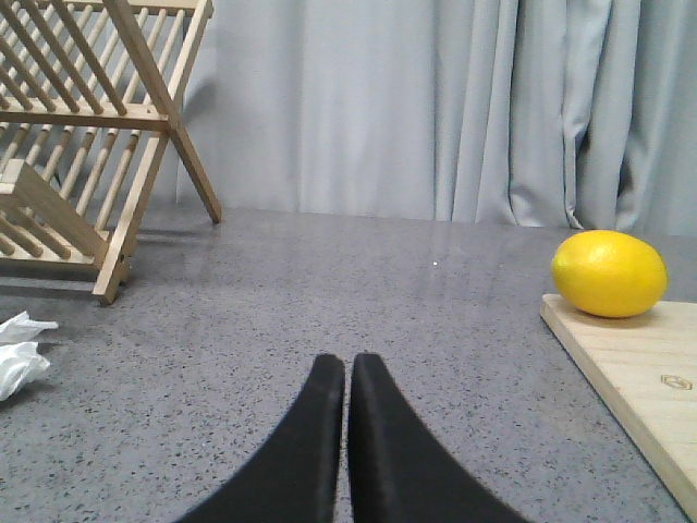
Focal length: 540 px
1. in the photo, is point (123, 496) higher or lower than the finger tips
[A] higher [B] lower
[B]
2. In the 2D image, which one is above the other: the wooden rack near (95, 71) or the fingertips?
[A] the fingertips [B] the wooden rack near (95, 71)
[B]
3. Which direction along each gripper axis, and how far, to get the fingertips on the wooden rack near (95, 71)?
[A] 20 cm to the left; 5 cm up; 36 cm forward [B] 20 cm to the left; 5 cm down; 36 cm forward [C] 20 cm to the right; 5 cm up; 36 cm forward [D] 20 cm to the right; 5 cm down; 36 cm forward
[A]
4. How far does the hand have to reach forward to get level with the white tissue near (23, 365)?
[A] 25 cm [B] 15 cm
[B]
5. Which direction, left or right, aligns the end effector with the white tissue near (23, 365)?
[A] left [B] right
[A]
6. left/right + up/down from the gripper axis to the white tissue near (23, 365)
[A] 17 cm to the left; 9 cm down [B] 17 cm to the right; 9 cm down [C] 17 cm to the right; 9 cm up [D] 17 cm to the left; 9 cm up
[A]
